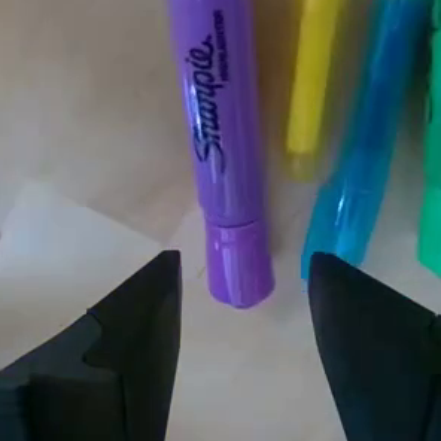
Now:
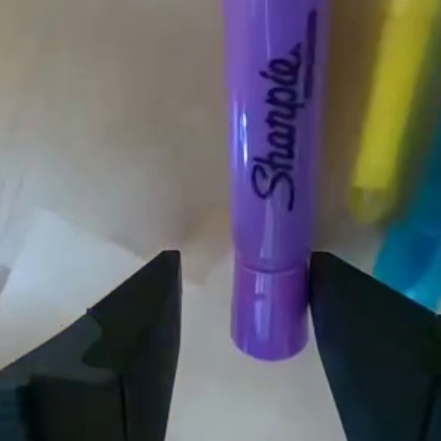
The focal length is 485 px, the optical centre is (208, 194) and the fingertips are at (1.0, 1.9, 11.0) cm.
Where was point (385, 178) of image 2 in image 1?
[311, 143]
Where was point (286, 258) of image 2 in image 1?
[244, 215]
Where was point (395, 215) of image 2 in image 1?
[320, 173]
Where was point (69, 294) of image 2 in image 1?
[53, 255]
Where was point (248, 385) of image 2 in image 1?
[224, 330]
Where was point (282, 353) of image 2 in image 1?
[251, 299]
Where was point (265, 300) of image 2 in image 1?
[231, 251]
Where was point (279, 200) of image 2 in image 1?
[213, 164]
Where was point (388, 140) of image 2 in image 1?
[311, 112]
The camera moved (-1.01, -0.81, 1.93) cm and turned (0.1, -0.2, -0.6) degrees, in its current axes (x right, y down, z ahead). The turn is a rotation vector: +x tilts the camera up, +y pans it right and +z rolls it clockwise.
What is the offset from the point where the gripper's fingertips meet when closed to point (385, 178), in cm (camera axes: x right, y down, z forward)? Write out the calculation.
Match in image 1: (311, 143)
Lens distortion: small
With the camera's turn undone = (311, 143) rotated by (-0.1, 0.2, 0.6) degrees = (313, 145)
Shift in x = 313 − 385 = -72 px
Pixels from centre = 313 − 208 = 105 px
Depth = (focal length × move right − pixels from centre × move ahead) ÷ shift = (485 × (-1.01) − 105 × 1.93) ÷ (-72) = (-489.85 − 202.65) ÷ (-72) = -692.5 ÷ (-72) = 9.6 cm
Right of the camera = (x − centre x) × depth ÷ focal length = (385 − 208) × 9.6 ÷ 485 = 3.5 cm
Down from the camera = (y − centre y) × depth ÷ focal length = (178 − 194) × 9.6 ÷ 485 = -0.3 cm
From the fingertips = (right, down, depth) − fingertips = (3.5, -0.3, 9.6) − (1.0, 1.9, 11.0) = (2.5, -2.2, -1.4) cm
Between the fingers? no
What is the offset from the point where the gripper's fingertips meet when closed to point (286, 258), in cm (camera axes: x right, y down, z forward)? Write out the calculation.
Match in image 1: (244, 215)
Lens distortion: small
With the camera's turn undone = (244, 215) rotated by (-0.1, 0.2, 0.6) degrees = (245, 216)
Shift in y = 216 − 258 = -42 px
Pixels from centre = 216 − 194 = 22 px
Depth = (focal length × move down − pixels from centre × move ahead) ÷ shift = (485 × (-0.81) − 22 × 1.93) ÷ (-42) = (-392.85 − 42.46) ÷ (-42) = -435.31 ÷ (-42) = 10.4 cm
Right of the camera = (x − centre x) × depth ÷ focal length = (286 − 208) × 10.4 ÷ 485 = 1.7 cm
Down from the camera = (y − centre y) × depth ÷ focal length = (258 − 194) × 10.4 ÷ 485 = 1.4 cm
From the fingertips = (right, down, depth) − fingertips = (1.7, 1.4, 10.4) − (1.0, 1.9, 11.0) = (0.7, -0.5, -0.6) cm
Between the fingers? yes
